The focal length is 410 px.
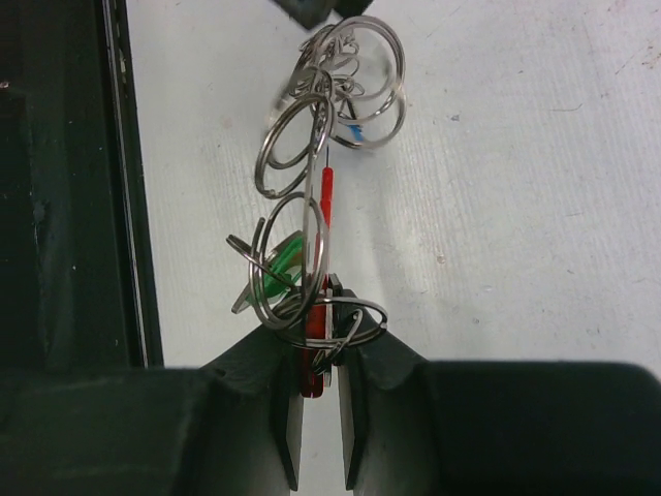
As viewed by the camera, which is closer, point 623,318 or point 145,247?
point 623,318

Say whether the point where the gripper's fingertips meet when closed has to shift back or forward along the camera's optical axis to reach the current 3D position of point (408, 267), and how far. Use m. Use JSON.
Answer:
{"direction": "forward", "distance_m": 0.110}

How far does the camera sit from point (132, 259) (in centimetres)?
28.7

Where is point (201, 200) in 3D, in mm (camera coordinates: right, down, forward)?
(-89, -32, 285)

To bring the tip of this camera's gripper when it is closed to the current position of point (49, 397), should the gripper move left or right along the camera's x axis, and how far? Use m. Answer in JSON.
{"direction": "left", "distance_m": 0.019}

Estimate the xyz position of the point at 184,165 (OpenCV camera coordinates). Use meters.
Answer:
(-0.103, -0.058, 0.290)

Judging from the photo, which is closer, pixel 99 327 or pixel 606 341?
pixel 606 341

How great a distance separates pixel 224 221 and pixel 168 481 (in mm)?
260

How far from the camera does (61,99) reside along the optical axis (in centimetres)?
30.8

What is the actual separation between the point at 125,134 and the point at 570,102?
1.015 feet

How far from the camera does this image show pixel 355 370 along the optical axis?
0.075 metres

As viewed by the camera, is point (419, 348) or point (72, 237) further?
point (72, 237)

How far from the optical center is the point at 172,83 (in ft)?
0.982

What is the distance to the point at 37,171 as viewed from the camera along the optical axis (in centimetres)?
30.3

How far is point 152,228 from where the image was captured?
0.287 meters

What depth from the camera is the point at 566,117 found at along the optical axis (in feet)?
0.844

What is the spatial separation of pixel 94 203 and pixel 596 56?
0.358 meters

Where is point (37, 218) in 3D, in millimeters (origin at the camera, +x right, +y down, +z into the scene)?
(-216, -21, 299)

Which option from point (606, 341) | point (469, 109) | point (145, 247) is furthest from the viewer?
point (145, 247)

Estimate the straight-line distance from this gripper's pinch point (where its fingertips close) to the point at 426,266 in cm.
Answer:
12.7

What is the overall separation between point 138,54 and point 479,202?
272mm

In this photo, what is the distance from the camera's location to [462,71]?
0.270m

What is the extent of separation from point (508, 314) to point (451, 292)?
3.6cm

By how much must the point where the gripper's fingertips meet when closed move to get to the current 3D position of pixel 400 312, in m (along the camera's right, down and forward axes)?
(0.048, 0.023, 0.108)

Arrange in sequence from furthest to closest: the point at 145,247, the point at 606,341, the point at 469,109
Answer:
the point at 145,247 → the point at 469,109 → the point at 606,341

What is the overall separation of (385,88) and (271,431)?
10.29 inches

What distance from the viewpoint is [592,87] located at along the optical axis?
25.8 cm
